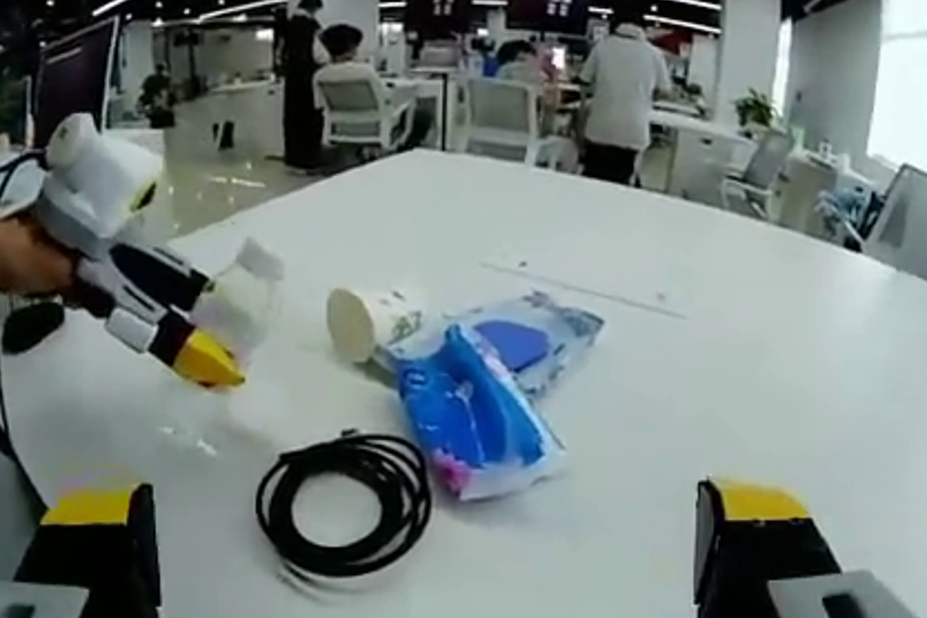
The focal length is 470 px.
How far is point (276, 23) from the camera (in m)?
5.22
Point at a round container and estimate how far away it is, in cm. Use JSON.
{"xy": [374, 321], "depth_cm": 41.0}
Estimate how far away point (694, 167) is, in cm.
265.8
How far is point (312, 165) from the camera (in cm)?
379.3
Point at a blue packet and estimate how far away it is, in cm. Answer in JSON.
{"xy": [476, 396], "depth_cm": 34.5}
